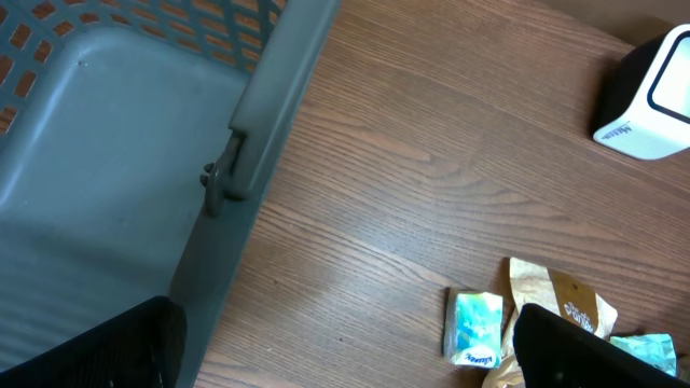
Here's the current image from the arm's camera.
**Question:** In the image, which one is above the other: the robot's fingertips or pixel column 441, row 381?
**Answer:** The robot's fingertips appear above pixel column 441, row 381 in the image.

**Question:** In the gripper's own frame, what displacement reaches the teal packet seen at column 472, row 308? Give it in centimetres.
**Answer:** The gripper should go 12.9 cm right, 18.7 cm down and 19.7 cm forward.

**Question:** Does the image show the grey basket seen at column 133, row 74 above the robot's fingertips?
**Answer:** Yes.

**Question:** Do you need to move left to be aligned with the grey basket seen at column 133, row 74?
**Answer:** Yes

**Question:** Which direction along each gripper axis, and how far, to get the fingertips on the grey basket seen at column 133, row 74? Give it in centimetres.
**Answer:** The TCP reaches the grey basket seen at column 133, row 74 after a tool-frame translation of 21.4 cm left, 2.7 cm up and 29.5 cm forward.

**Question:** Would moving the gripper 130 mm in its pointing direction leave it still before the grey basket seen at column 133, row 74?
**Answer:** Yes

